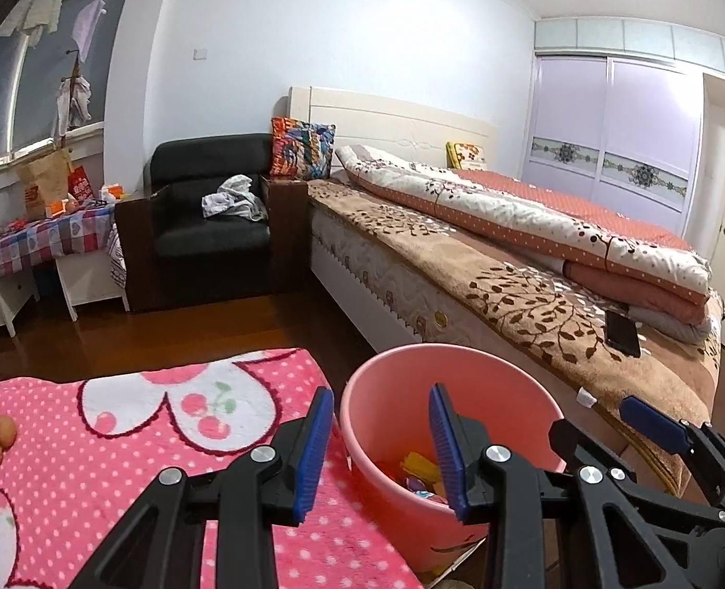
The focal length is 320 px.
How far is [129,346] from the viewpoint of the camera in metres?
1.076

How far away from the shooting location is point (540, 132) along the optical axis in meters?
2.533

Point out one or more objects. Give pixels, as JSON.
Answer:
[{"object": "pink dotted blanket", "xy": [119, 462]}]

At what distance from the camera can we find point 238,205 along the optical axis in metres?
1.425

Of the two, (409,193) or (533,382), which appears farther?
(409,193)

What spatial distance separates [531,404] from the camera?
30.6 centimetres

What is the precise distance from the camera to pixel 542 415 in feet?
0.943

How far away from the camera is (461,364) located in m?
0.365

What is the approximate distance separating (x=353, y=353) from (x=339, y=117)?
4.976ft

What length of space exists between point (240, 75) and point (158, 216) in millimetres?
1088

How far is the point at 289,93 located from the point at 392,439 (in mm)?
2005

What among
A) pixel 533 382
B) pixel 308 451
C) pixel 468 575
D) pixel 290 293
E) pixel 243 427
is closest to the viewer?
pixel 308 451

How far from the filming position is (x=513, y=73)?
7.484 ft

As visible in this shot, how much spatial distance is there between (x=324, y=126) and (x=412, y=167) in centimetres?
59.4

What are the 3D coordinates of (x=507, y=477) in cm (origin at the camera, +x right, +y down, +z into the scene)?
(3.5, 4.4, 6.3)

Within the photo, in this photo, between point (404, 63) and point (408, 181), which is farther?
point (404, 63)

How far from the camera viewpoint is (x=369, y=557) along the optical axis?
166 millimetres

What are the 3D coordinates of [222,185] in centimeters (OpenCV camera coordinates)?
(-73.0, -57.0, 148.2)
